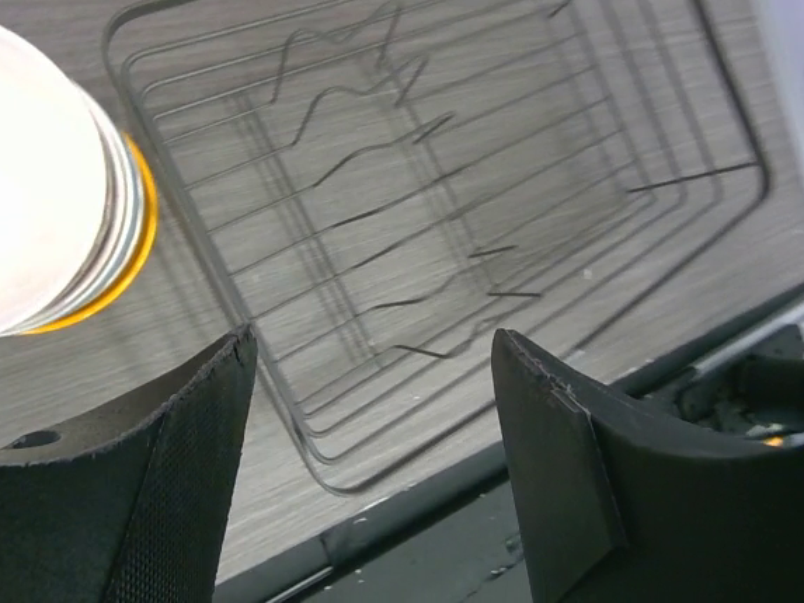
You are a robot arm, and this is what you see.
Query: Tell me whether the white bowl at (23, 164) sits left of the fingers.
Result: yes
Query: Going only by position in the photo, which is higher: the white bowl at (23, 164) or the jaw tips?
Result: the white bowl at (23, 164)
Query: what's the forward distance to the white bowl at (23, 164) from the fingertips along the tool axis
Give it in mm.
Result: 69
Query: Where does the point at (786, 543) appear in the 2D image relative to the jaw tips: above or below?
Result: below
